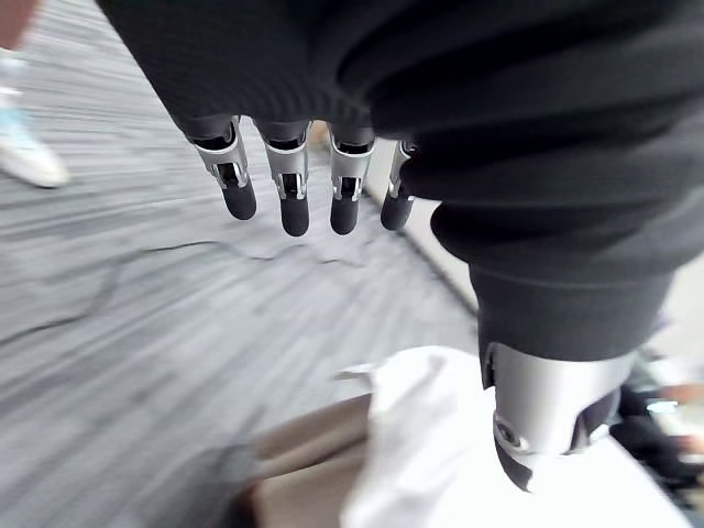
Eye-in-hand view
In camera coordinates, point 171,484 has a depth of 53.9 cm.
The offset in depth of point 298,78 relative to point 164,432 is -50.4 cm.
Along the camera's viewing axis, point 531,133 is 5.2 cm out.
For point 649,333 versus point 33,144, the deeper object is point 33,144.
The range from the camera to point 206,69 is 7.0 cm.
